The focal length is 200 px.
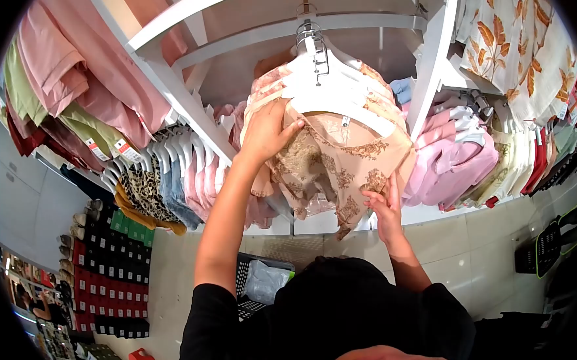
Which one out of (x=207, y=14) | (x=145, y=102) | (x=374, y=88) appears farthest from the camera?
(x=207, y=14)

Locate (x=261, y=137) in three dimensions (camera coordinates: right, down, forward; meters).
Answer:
(-0.050, -0.079, 0.364)

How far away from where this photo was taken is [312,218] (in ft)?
4.52

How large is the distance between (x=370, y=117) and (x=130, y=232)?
210.7cm

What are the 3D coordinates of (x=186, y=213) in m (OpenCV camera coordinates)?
(-0.438, 0.146, 0.785)

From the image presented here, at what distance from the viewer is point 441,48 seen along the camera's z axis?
0.21 m

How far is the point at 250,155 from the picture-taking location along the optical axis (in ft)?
1.19

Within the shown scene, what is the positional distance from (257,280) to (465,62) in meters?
1.51

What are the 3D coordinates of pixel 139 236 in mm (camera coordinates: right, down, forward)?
(-1515, 593, 1579)

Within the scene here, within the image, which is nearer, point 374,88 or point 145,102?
point 145,102

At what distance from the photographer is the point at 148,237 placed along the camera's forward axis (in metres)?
1.66

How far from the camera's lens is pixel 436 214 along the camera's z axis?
113.8cm

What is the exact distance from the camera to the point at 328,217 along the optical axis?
136.7 cm

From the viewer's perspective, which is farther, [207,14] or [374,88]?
[207,14]

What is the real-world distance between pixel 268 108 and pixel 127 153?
374mm

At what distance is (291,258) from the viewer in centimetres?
139.9

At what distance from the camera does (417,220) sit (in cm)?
122.0

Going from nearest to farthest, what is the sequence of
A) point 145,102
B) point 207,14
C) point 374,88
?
1. point 145,102
2. point 374,88
3. point 207,14

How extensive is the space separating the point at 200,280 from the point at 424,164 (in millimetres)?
620

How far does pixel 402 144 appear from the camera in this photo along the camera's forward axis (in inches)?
14.30

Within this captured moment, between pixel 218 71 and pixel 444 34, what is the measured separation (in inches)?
26.97

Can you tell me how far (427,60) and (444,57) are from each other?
1.84 inches
